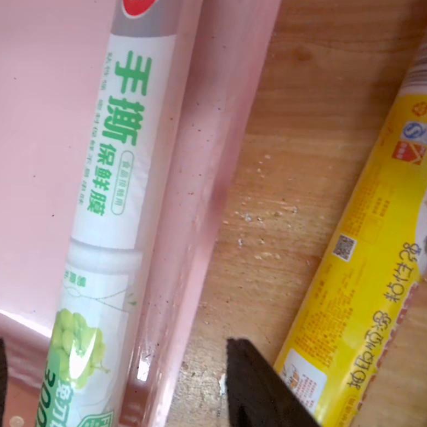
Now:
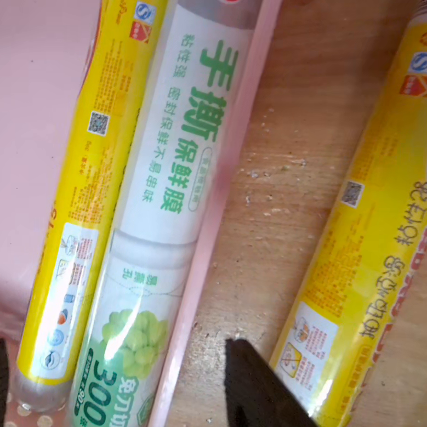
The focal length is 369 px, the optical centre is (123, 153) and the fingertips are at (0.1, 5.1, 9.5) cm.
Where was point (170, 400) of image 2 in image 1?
out of view
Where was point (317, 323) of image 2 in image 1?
[307, 371]
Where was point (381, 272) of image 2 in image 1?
[370, 326]
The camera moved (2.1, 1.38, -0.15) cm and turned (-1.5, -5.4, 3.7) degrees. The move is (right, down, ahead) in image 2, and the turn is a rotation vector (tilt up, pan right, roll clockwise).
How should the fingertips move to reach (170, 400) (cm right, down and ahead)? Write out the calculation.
In image 1: out of view, so can't triangulate
Estimated depth ≈ 15.5 cm
Right of the camera ≈ 2.0 cm
Down from the camera ≈ 9.7 cm
From the fingertips = (right, down, depth) - fingertips = (2.0, 9.7, 15.5) - (0.1, 5.1, 9.5) = (1.9, 4.6, 6.0) cm
Between the fingers? no
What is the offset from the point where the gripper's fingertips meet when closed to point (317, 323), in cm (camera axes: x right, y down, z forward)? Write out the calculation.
In image 1: (307, 371)
Lens distortion: small
With the camera's turn undone = (307, 371) rotated by (1.5, 5.4, -3.7) degrees = (364, 356)
Disparity in x = 364 - 317 = 47 px
Pixels from centre = 364 - 123 = 241 px
Depth = (focal length * move right - pixels from centre * move ahead) / disparity = (369 * 2.1 - 241 * (-0.15)) / 47 = (774.9 - (-36.15)) / 47 = 811.05 / 47 = 17.3 cm
Right of the camera ≈ 9.1 cm
Down from the camera ≈ 7.4 cm
From the fingertips = (right, down, depth) - fingertips = (9.1, 7.4, 17.3) - (0.1, 5.1, 9.5) = (9.0, 2.3, 7.8) cm
Between the fingers? no
